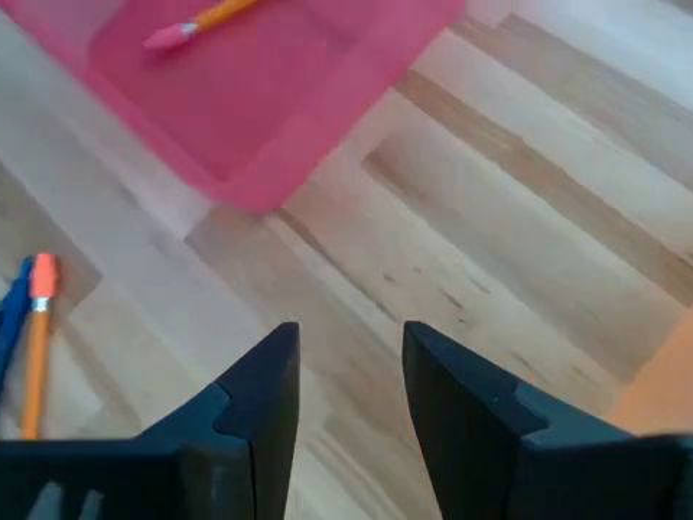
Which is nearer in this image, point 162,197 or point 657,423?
point 657,423

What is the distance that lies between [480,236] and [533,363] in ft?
0.205

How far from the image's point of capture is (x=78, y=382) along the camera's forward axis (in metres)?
0.234

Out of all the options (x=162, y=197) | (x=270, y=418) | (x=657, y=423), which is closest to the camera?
(x=270, y=418)

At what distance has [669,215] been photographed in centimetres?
22.2

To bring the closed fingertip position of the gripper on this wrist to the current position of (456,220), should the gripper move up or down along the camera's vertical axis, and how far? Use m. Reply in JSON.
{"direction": "up", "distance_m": 0.038}

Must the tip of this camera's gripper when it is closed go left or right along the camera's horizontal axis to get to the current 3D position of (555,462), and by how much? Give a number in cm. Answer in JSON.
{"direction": "right", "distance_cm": 2.1}

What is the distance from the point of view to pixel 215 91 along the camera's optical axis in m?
0.259

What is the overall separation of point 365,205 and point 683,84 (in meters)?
0.160

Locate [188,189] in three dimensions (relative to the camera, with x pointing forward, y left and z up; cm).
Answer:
(25.0, 8.6, 3.8)

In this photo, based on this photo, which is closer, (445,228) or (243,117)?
(445,228)

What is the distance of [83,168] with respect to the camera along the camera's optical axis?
25.9cm

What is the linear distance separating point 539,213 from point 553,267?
0.088ft

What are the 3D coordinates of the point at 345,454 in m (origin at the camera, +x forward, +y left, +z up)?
(0.216, 0.001, -0.089)

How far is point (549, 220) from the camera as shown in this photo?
0.227m

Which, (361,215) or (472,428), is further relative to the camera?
(361,215)

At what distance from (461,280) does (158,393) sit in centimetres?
16.0

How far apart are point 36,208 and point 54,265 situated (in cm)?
3.8

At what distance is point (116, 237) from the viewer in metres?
0.249

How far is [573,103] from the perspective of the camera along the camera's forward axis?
23.7cm

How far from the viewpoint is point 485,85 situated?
0.243 metres

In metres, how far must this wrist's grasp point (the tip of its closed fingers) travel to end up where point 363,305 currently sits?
0.119

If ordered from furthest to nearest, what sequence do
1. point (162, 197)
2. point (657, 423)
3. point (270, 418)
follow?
1. point (162, 197)
2. point (657, 423)
3. point (270, 418)

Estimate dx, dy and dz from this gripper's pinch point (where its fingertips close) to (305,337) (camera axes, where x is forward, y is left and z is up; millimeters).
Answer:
(118, 23, -19)

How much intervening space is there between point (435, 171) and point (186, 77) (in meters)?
0.151

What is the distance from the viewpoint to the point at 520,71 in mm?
243

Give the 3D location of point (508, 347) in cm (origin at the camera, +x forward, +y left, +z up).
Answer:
(21.8, -7.3, -4.0)
